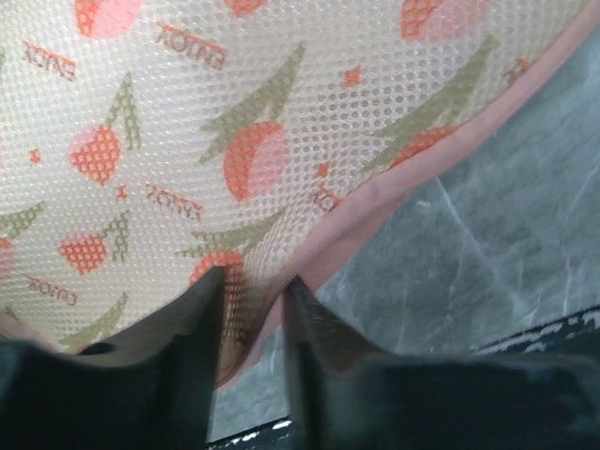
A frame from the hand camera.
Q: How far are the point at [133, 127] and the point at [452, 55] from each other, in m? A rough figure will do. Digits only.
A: 0.11
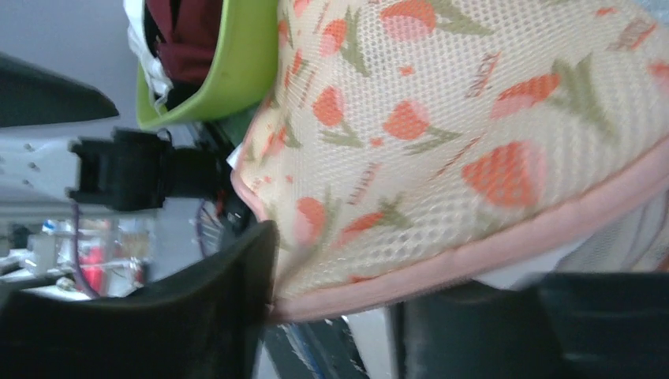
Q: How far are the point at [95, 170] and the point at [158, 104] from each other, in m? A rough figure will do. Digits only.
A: 0.16
